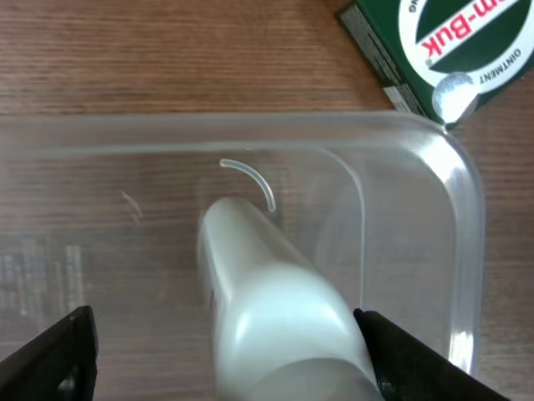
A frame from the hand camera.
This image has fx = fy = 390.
Q1. Turned upside down by a half turn, would the image show the green box seen at <451, 28> in its left half?
A1. yes

Q2. If this photo were rotated 90 degrees clockwise, would the green box seen at <451, 28> end up nearer the bottom or top?
A2. bottom

Q3. Was the camera aimed too far left to have the container seen at <28, 216> centred?
A3. no

Q4. Which way, right or left, should the container seen at <28, 216> be pushed, as seen from the camera, to bring it to the middle of the picture?
A4. right

